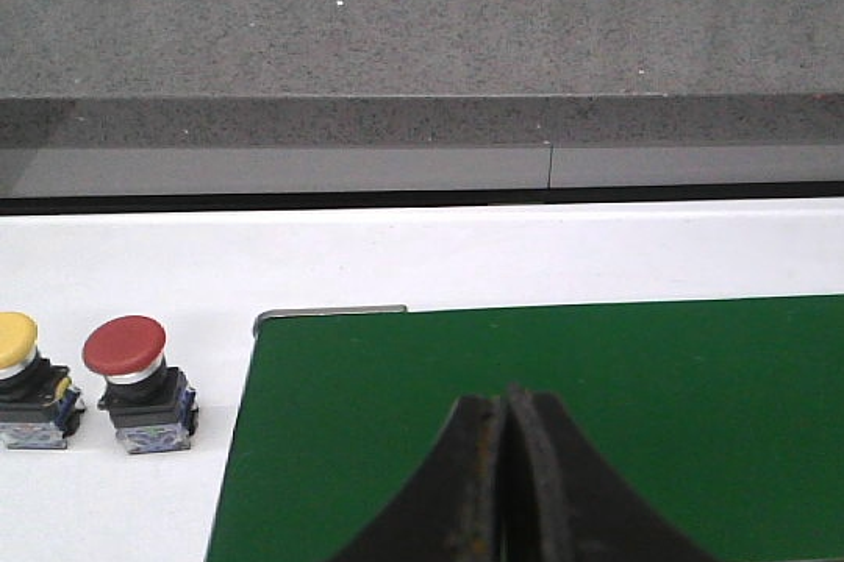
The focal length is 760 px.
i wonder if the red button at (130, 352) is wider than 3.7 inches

No

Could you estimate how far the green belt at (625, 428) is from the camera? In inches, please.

14.0 inches.

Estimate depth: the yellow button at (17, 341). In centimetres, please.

Somewhere near 38.5 centimetres.

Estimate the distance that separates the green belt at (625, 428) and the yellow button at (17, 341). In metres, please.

Around 0.302 metres.

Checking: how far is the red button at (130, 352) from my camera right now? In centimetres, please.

37.9 centimetres, roughly.

